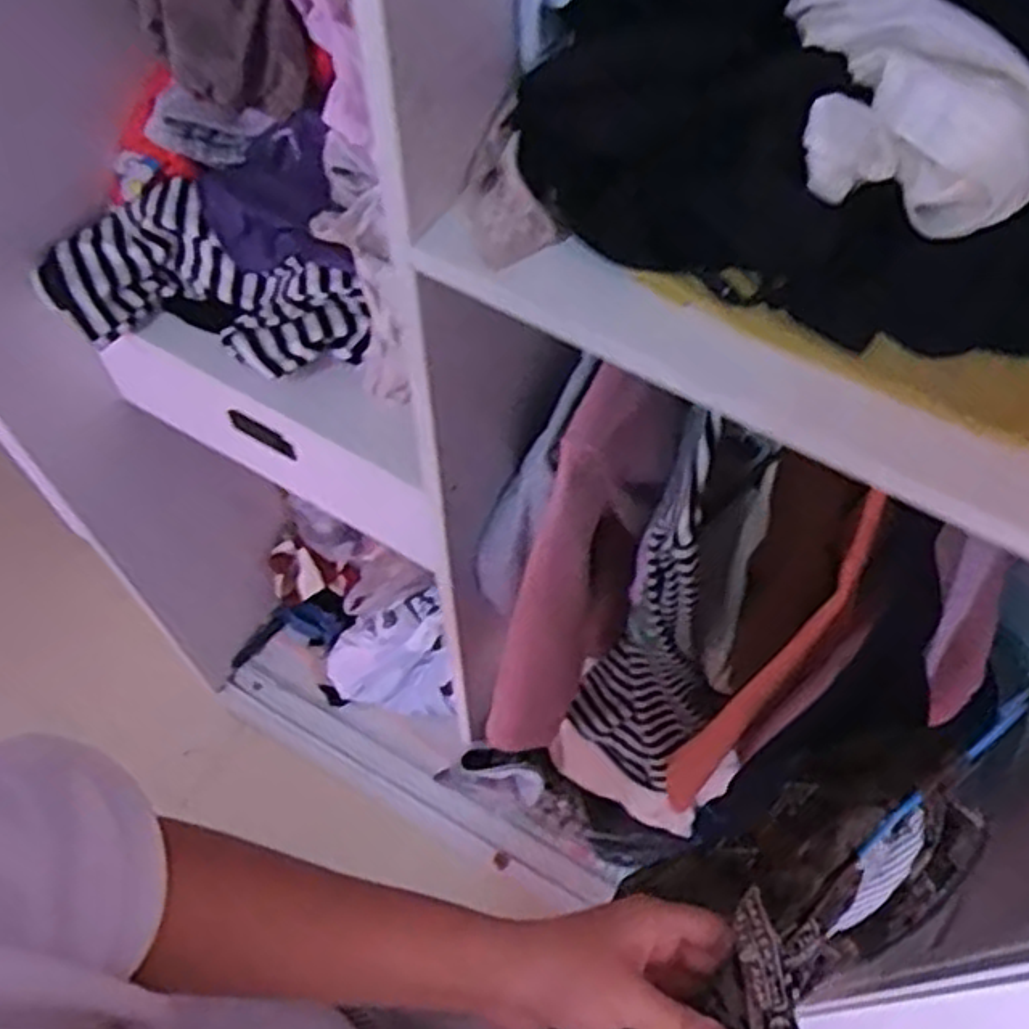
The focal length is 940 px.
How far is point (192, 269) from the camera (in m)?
0.750
